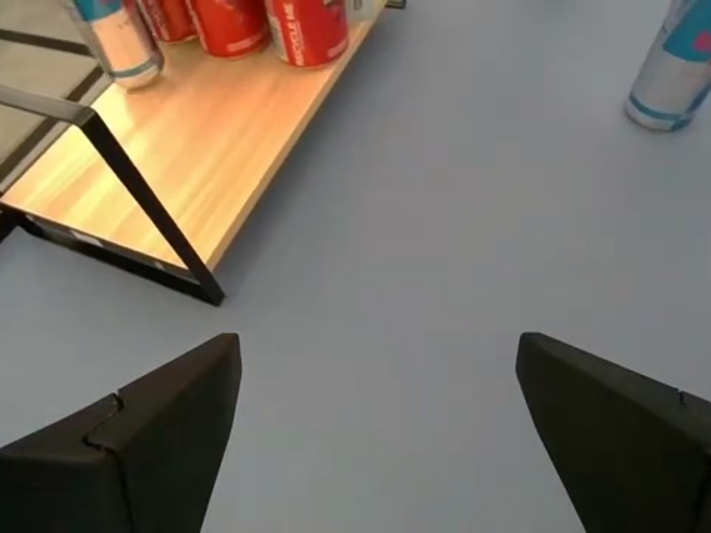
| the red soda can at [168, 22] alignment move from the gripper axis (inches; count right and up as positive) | (-6.3, 4.7) |
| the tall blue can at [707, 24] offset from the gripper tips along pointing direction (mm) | 257 |
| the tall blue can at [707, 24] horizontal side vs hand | right |
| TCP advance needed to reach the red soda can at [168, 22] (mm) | 379 |
